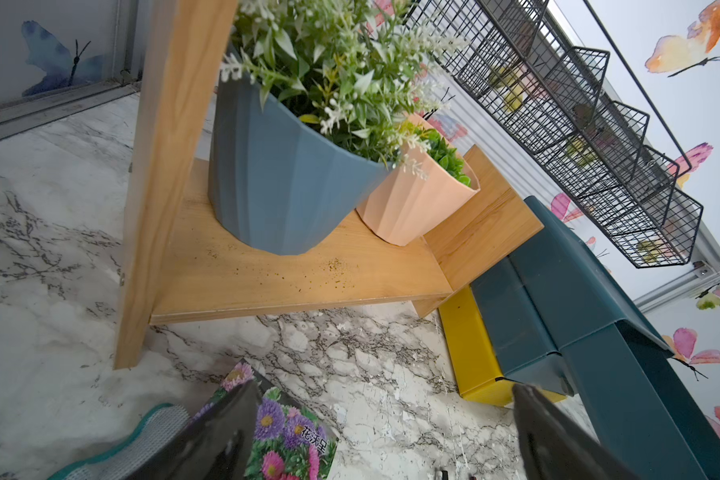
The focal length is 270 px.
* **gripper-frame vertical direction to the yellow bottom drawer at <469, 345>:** Down
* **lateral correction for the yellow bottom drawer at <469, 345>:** Right
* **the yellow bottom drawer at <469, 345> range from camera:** 394 millimeters
